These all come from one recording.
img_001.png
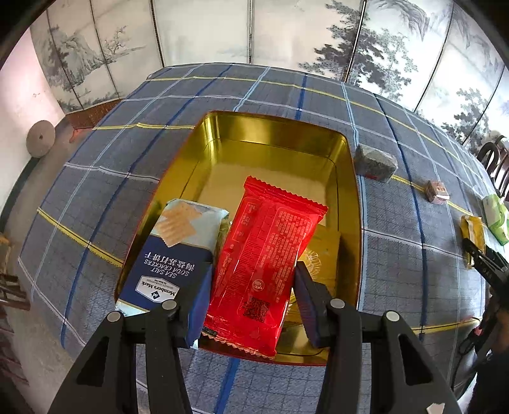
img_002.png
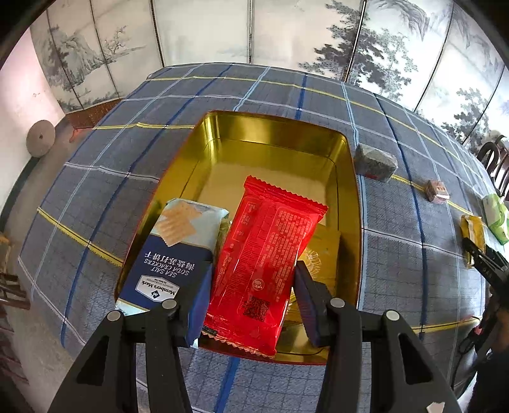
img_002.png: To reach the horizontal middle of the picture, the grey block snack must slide left.
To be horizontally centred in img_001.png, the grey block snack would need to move left.
